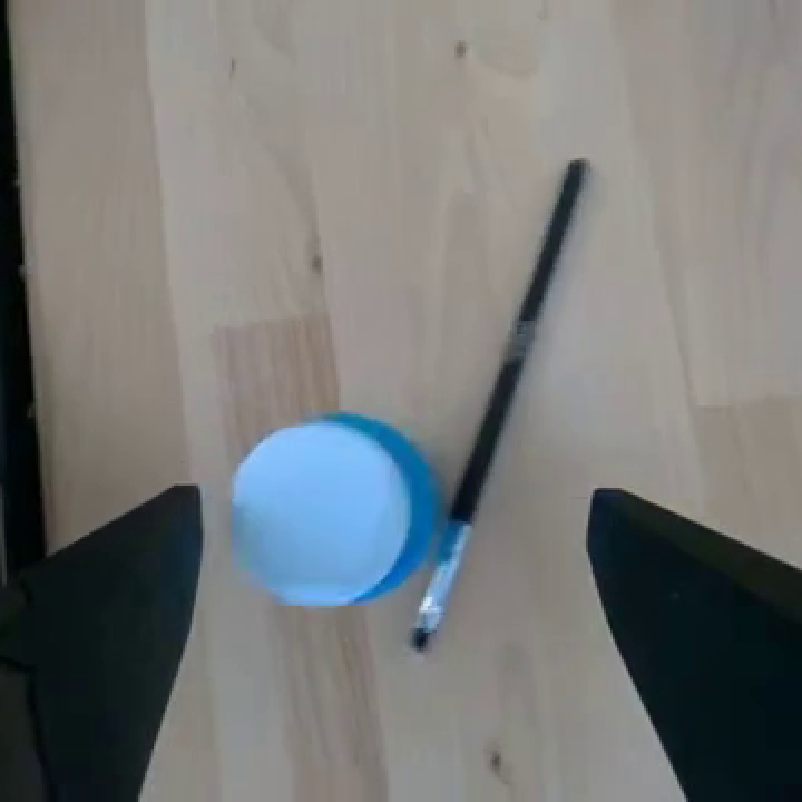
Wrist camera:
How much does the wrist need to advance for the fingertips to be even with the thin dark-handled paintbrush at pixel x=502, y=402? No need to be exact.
Around 9 cm

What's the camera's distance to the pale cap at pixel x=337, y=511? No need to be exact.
Around 11 cm

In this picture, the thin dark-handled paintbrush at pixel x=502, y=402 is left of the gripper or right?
Right

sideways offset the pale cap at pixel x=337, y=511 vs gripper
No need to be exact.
Left by 1 cm

